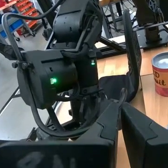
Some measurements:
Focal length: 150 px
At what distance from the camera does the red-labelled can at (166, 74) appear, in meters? 0.291 meters from the camera.
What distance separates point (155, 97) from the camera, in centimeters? The depth is 34.4 centimeters.
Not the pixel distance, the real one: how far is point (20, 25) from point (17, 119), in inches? 139.4 inches
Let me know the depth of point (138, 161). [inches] 2.8 inches, roughly.
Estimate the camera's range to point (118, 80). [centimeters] I'd estimate 49.0 centimeters.
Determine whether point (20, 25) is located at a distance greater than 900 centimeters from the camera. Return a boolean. false
